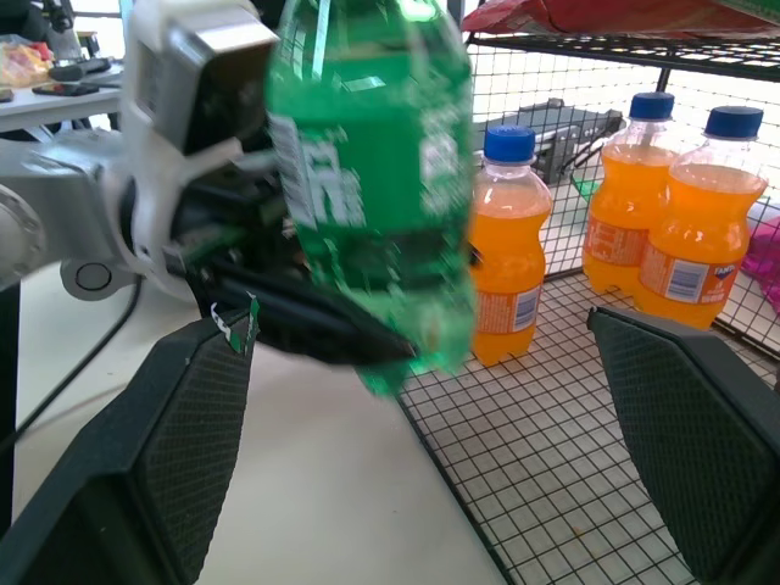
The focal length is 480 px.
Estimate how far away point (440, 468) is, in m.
0.269
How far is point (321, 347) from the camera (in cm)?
15.0
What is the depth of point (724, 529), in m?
0.062
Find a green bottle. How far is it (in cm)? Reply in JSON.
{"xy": [369, 78], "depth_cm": 12.9}
